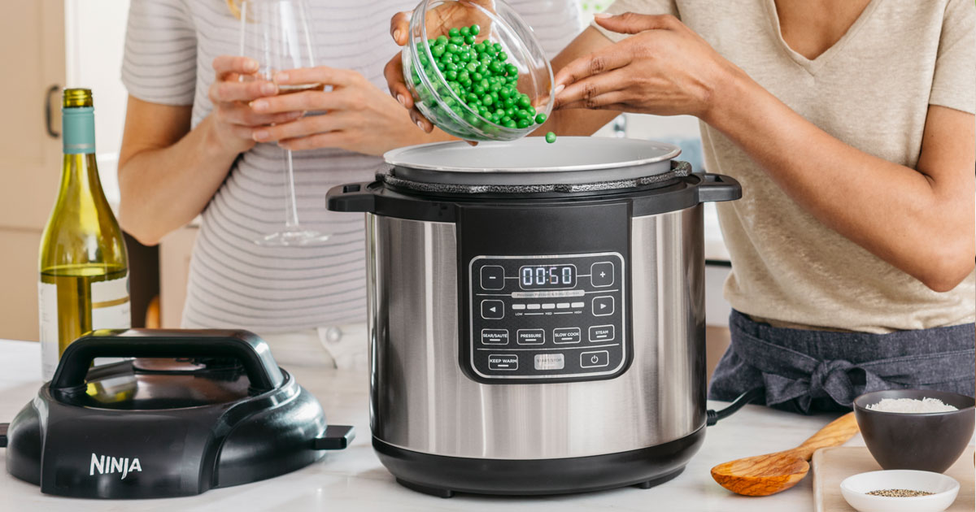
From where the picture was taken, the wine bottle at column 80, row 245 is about 156 cm away.
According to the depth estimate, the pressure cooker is 120 cm from the camera.
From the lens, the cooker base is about 122 cm away.
